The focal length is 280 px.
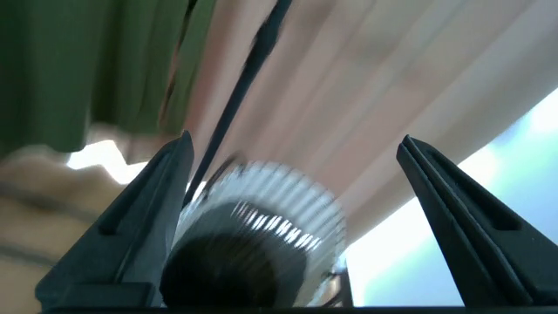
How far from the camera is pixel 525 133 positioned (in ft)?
2.478

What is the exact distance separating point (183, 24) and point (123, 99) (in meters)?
0.189

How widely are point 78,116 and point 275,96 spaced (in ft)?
1.549

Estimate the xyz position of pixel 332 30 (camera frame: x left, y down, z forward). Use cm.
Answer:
(-12.9, -29.5, 66.5)

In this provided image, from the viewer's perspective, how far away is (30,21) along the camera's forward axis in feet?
1.188

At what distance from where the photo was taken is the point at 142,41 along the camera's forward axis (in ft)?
1.557

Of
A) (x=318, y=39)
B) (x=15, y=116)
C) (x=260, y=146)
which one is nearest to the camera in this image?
(x=15, y=116)

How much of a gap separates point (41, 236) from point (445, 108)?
3.700 feet

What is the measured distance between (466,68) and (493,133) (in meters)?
0.246

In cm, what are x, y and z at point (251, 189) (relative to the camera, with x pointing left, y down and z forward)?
(7.1, 9.1, 77.9)

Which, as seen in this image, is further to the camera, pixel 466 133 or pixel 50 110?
pixel 466 133

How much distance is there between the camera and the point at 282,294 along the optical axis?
0.812 metres

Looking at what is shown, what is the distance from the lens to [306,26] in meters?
0.658

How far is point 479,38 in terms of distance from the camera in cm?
67.2

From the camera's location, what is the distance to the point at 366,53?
0.704 m

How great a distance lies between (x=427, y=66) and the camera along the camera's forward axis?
72.7cm

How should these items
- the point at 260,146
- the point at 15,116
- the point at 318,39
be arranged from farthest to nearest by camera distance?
the point at 260,146 > the point at 318,39 > the point at 15,116

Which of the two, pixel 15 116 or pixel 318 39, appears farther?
pixel 318 39

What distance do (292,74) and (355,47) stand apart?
0.169 meters

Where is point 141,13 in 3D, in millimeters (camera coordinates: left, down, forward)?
(213, -224, 440)

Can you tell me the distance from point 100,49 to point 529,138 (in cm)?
99.8

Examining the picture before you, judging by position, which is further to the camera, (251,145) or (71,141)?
(251,145)

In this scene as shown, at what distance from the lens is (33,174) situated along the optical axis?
0.759 meters
